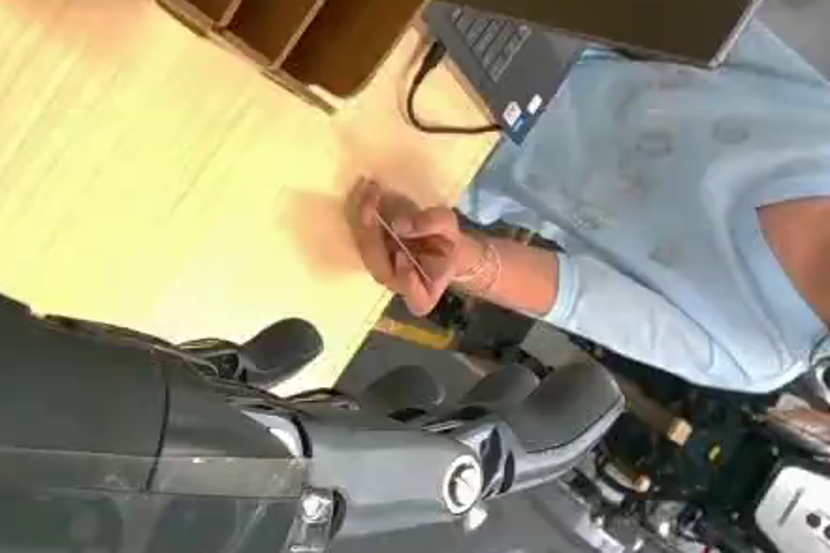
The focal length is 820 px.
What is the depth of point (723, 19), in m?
0.334
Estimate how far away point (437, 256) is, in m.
0.641
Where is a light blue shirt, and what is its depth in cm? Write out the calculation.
Position in the image: (669, 145)
Edge pixels: (594, 339), (811, 66)
Apparent size = sqrt((811 - 594)**2 + (339 - 66)**2) = 349 px
True size ~ 41.3 cm
Depth = focal length * true size / apparent size = 820 * 41.3 / 349 = 97.0 cm
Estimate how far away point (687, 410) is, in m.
2.030
